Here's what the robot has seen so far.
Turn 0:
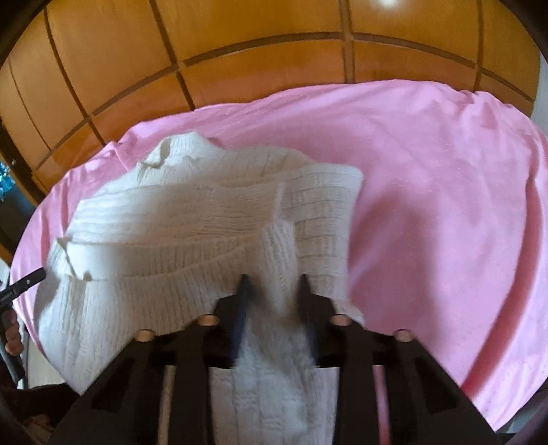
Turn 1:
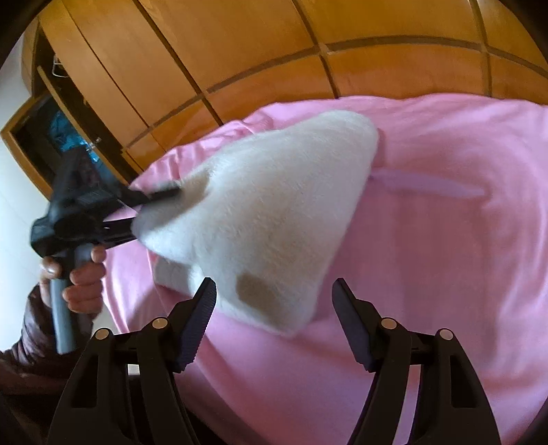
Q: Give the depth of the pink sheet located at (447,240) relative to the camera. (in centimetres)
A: 15.9 cm
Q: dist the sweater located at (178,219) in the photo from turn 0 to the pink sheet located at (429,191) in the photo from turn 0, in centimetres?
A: 29.1 cm
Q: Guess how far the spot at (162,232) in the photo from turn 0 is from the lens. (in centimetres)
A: 19.9 cm
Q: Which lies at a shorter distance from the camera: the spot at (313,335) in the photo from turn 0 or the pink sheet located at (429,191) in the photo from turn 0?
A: the spot at (313,335) in the photo from turn 0
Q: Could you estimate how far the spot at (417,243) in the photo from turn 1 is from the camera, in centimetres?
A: 17.5 cm
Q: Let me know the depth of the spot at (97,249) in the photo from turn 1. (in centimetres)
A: 15.9 cm
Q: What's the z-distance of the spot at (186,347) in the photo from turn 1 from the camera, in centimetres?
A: 6.9 cm
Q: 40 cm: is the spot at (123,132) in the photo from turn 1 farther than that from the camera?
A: yep
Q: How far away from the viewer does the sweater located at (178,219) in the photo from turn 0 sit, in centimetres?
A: 20.6 cm
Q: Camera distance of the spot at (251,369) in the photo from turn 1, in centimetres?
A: 16.7 cm
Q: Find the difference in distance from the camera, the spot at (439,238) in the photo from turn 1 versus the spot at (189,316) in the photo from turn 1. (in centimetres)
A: 8.6 cm
